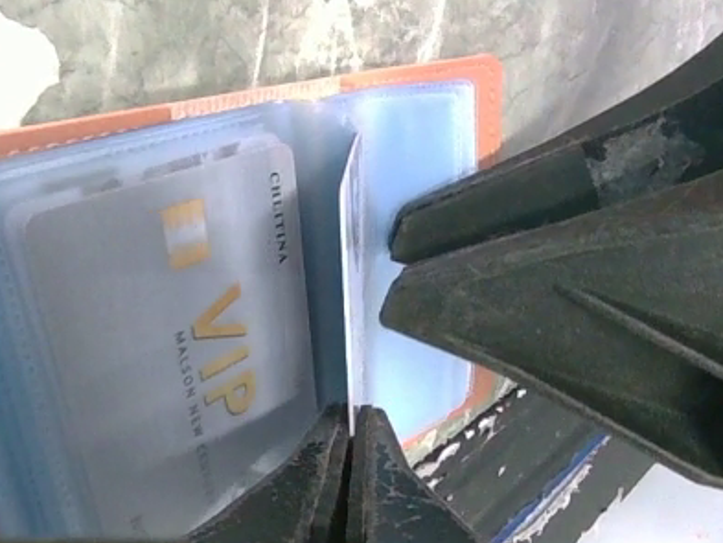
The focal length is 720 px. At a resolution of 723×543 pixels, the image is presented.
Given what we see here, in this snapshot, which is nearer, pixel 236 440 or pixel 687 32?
pixel 236 440

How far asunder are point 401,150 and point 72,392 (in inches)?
3.63

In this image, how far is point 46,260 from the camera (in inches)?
4.28

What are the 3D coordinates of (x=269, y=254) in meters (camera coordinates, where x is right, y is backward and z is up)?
(-0.017, -0.139, 0.003)

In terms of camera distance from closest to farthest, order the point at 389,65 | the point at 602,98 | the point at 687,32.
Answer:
the point at 389,65 < the point at 602,98 < the point at 687,32

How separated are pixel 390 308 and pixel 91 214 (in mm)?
62

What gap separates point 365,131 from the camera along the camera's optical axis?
162 mm

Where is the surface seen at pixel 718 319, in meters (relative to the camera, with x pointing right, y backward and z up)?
(0.071, -0.139, -0.009)

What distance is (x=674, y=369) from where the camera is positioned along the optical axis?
14.7cm

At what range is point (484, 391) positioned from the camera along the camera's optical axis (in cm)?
23.8

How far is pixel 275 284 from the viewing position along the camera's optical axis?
0.142 meters

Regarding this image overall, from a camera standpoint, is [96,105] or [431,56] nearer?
[96,105]

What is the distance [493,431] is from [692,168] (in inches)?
4.87

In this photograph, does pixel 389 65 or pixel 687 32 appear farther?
pixel 687 32

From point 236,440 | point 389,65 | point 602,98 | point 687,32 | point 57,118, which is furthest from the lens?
point 687,32

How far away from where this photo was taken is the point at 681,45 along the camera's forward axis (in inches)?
11.52

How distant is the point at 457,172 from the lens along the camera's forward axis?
188 millimetres

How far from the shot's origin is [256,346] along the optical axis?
14.1 centimetres

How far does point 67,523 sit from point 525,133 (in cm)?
16.5

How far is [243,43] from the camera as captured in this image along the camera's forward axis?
0.140 metres

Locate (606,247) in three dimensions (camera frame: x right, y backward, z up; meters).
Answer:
(0.045, -0.133, 0.004)

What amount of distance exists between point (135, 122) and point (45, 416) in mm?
51

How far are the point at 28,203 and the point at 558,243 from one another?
0.090 m
